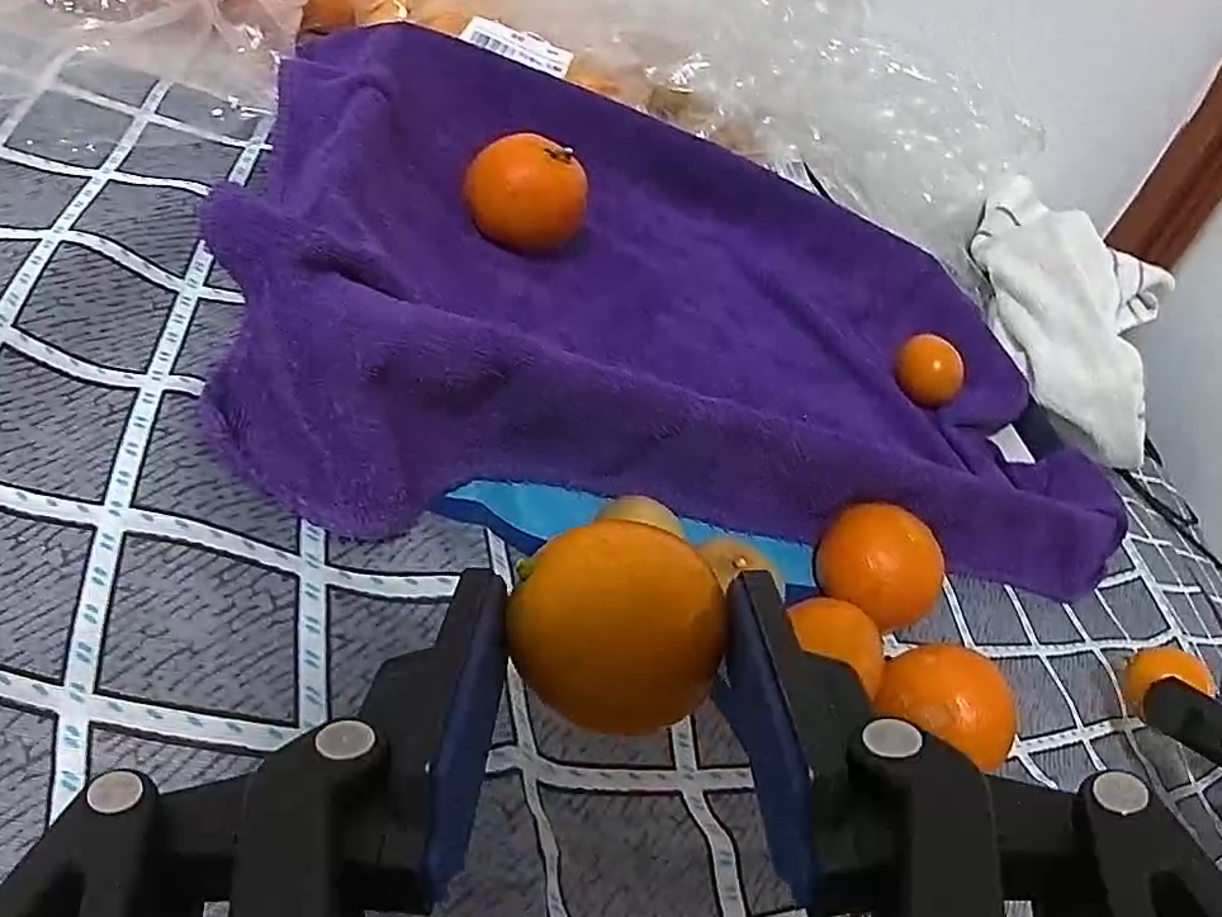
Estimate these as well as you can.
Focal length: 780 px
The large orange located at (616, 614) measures 0.03 m across.
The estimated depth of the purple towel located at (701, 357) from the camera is 0.28 m.
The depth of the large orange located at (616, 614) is 0.11 m.
